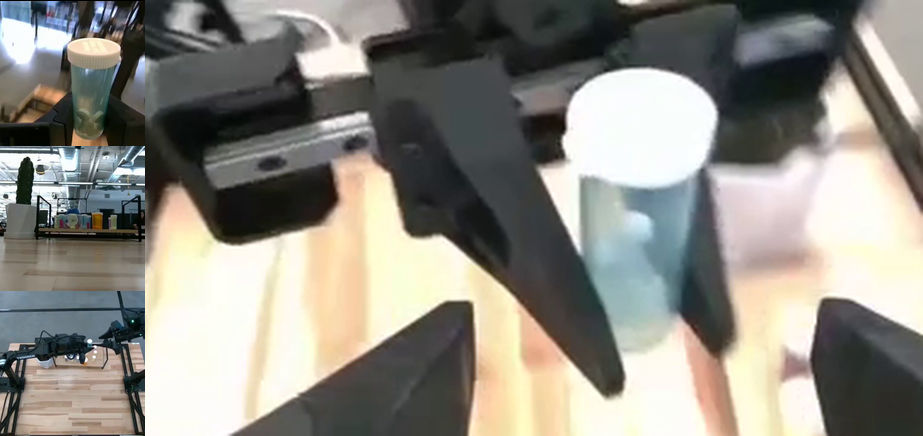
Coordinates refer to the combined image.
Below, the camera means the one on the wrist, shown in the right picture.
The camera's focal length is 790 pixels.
the bottle at (636, 235) depth value: 5.9 in
camera depth of pixel (433, 121): 6.9 in
pixel (433, 121) distance from the bottle at (636, 235): 2.2 in
